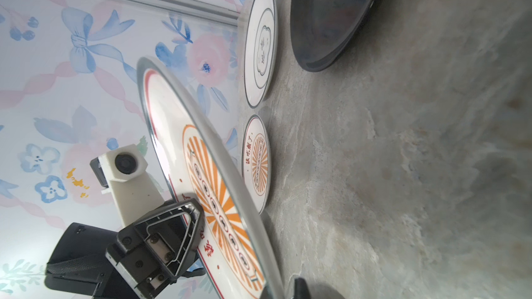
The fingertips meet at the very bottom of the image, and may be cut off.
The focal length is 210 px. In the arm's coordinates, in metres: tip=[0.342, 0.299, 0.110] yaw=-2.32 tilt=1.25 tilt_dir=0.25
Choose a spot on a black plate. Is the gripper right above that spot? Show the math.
Black plate: at (328, 12)
Where the gripper would land: (424, 270)
Error right in the image ~ -0.075 m
Error up in the image ~ 0.210 m
Image right, in the arm's axes = (cos(yaw), sin(yaw)) = (cos(-2.32), sin(-2.32)) = (-0.681, -0.732)
Image up, in the arm's axes = (-sin(yaw), cos(yaw)) = (0.732, -0.681)
Move = error right * image right + error up * image up = -0.075 * (-0.681, -0.732) + 0.210 * (0.732, -0.681) = (0.205, -0.088) m
Target = tip + move = (0.342, 0.299) + (0.205, -0.088) = (0.547, 0.211) m
Distance to move = sqrt(0.205**2 + (-0.088)**2) = 0.223 m
Lined up (within 0.02 m)? 0.223 >= 0.02, so no
